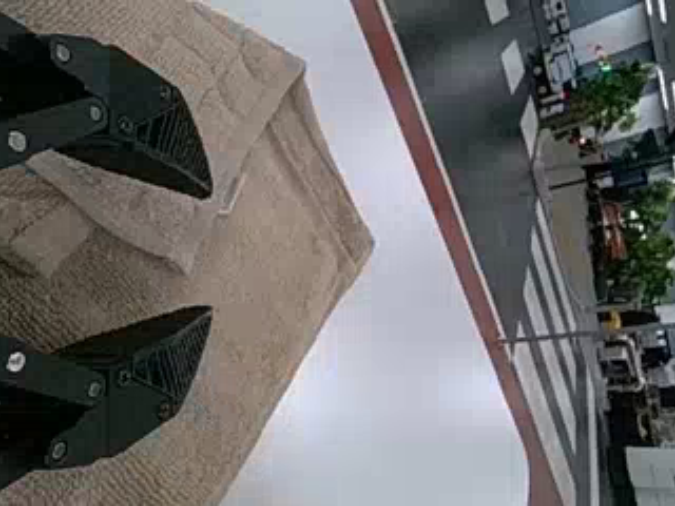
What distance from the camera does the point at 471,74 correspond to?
4.29 meters

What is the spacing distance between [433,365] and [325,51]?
304mm

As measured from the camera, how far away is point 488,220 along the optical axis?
3799mm

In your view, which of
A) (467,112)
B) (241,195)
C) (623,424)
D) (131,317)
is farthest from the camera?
(623,424)

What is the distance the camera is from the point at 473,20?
15.735 feet

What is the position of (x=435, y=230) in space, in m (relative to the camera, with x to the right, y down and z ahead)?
(0.110, -0.025, 0.502)

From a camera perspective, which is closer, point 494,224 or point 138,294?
point 138,294

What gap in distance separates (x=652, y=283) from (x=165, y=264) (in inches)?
427.53

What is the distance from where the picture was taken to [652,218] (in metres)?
9.95

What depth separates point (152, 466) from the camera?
198 millimetres

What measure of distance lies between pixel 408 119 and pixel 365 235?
2.53 meters

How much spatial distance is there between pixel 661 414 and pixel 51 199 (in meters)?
8.55

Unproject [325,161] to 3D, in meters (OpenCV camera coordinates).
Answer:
(-0.008, -0.066, 0.331)

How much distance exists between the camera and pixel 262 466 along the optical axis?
24.7 cm

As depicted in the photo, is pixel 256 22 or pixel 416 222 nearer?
pixel 256 22

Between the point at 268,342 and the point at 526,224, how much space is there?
5.28 m

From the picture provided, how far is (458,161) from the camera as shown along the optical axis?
11.252ft

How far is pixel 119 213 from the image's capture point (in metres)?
0.20

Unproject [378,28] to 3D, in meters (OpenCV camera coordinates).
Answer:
(0.242, -1.303, 2.621)

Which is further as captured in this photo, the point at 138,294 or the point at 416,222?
the point at 416,222

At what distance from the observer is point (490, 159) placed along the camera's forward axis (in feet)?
13.88

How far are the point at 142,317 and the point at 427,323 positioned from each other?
0.991ft

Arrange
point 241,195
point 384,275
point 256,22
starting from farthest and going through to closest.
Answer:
point 384,275
point 256,22
point 241,195
